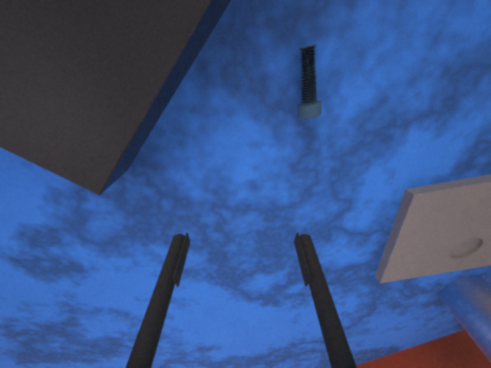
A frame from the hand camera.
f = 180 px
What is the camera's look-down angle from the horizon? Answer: 59 deg
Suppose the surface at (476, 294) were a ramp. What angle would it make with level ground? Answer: 82 deg
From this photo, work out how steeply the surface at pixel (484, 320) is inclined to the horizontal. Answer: 82 deg
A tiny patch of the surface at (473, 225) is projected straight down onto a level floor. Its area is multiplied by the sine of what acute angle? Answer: 90 deg
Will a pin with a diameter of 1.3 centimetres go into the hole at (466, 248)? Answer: Yep
